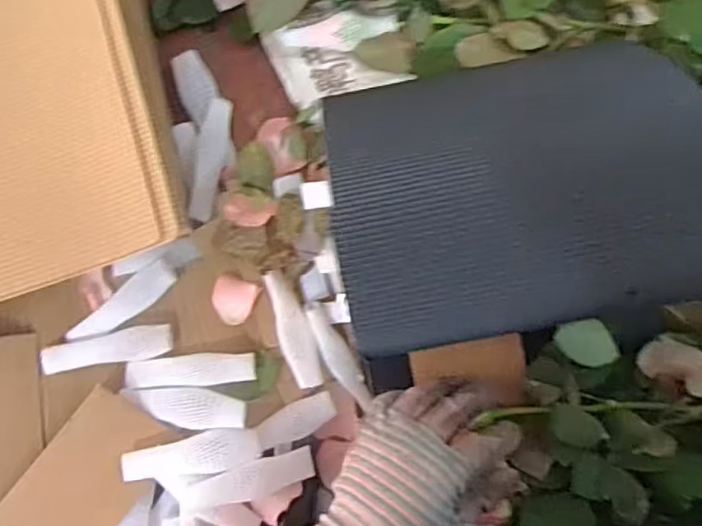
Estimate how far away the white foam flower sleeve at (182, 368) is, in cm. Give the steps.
Edges: (125, 371), (256, 368)
Real size ≈ 9.9 cm
Size in the image = sqrt((256 - 125)^2 + (371 - 368)^2) = 131 px
Focal length ≈ 660 px
Distance = focal length * real size / size in the image = 660 * 9.9 / 131 = 49.9 cm
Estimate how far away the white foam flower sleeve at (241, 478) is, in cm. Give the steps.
Edges: (182, 505), (313, 460)
Real size ≈ 10.3 cm
Size in the image = sqrt((313 - 182)^2 + (505 - 460)^2) = 139 px
Distance = focal length * real size / size in the image = 660 * 10.3 / 139 = 48.9 cm
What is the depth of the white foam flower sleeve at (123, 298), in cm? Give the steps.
Edges: (74, 340), (165, 261)
Real size ≈ 9.2 cm
Size in the image = sqrt((165 - 74)^2 + (340 - 261)^2) = 121 px
Distance = focal length * real size / size in the image = 660 * 9.2 / 121 = 50.2 cm
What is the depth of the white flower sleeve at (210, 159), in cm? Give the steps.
Edges: (218, 97), (204, 224)
Real size ≈ 10.5 cm
Size in the image = sqrt((218 - 204)^2 + (224 - 97)^2) = 128 px
Distance = focal length * real size / size in the image = 660 * 10.5 / 128 = 54.1 cm
